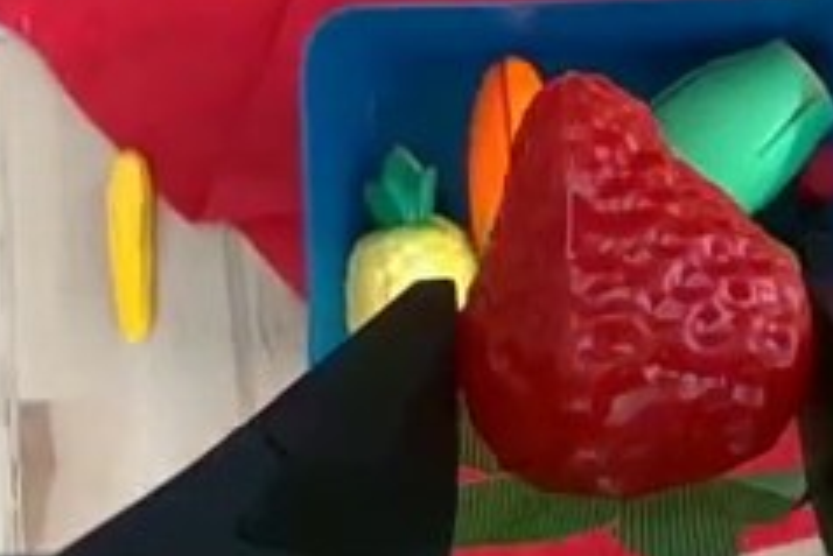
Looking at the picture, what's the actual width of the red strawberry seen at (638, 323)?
~29 millimetres
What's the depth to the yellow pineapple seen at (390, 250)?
~363 millimetres
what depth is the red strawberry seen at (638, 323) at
~89 millimetres
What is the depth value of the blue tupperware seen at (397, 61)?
~400 millimetres
